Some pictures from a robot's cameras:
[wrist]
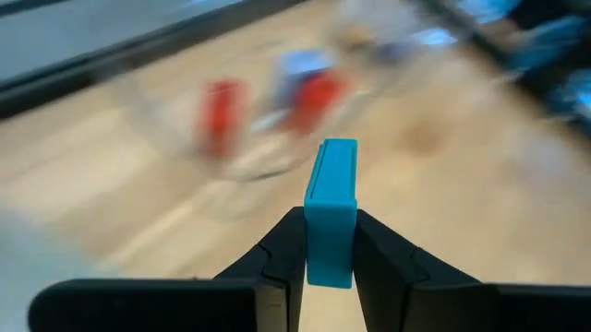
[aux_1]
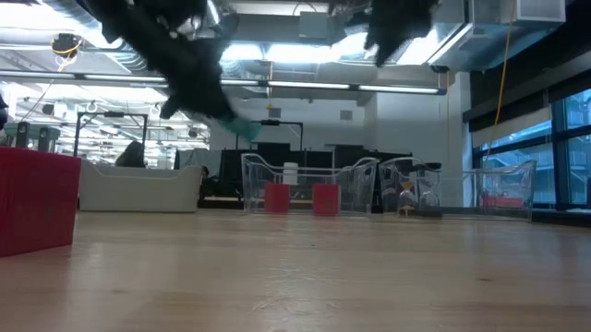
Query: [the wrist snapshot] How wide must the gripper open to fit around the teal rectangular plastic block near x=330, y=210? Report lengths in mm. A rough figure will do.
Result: ~16 mm
